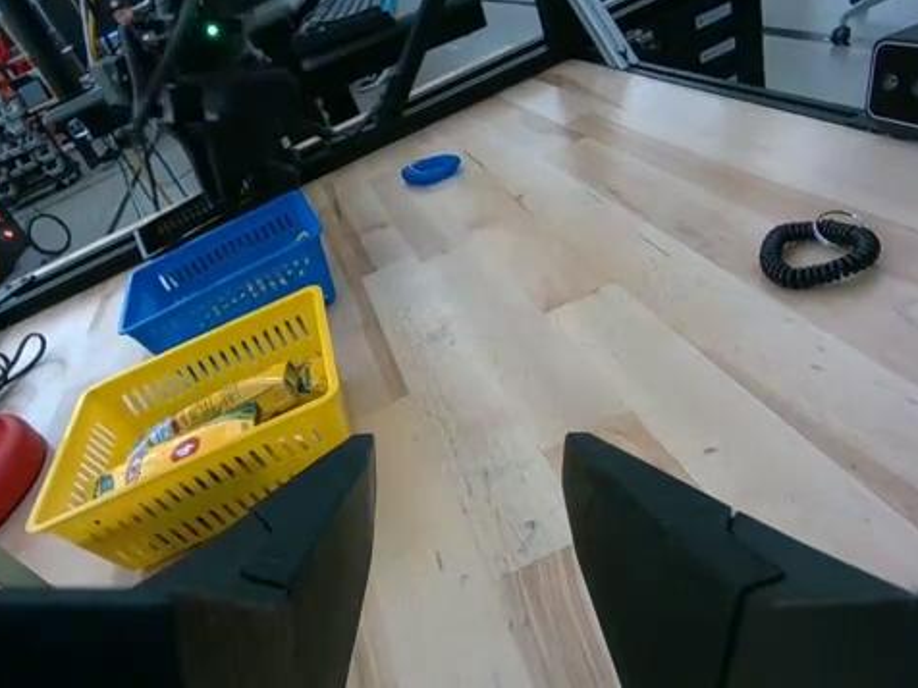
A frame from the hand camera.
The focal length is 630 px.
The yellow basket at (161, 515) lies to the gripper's left.
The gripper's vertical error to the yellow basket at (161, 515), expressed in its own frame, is 11.5 cm down.
